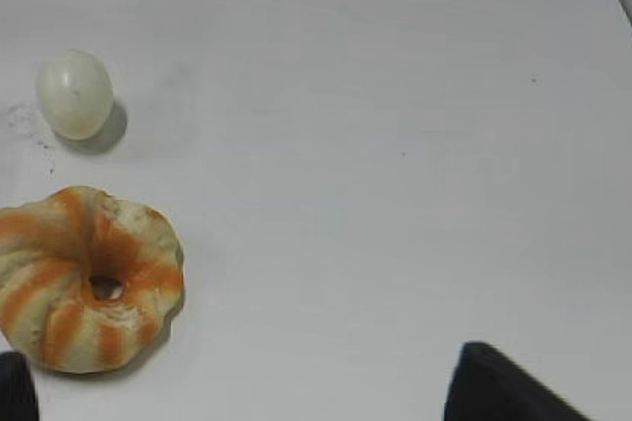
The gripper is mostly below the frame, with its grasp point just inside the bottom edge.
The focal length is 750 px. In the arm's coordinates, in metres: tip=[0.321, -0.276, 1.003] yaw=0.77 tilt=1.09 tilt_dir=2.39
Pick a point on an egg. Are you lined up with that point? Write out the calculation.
Egg: at (75, 96)
Going straight down, the gripper lands: below the image
Offset right in the image ≈ -0.114 m
Offset up in the image ≈ 0.304 m
Image right, in the arm's axes = (cos(yaw), sin(yaw)) = (cos(0.77), sin(0.77)) = (0.718, 0.696)
Image up, in the arm's axes = (-sin(yaw), cos(yaw)) = (-0.696, 0.718)
Move = offset right * image right + offset up * image up = -0.114 * (0.718, 0.696) + 0.304 * (-0.696, 0.718) = (-0.293, 0.139) m
Target = tip + move = (0.321, -0.276) + (-0.293, 0.139) = (0.028, -0.137) m
Length of the move = sqrt((-0.293)^2 + 0.139^2) = 0.324 m
Lined up (within 0.02 m)? 0.324 >= 0.02, so no
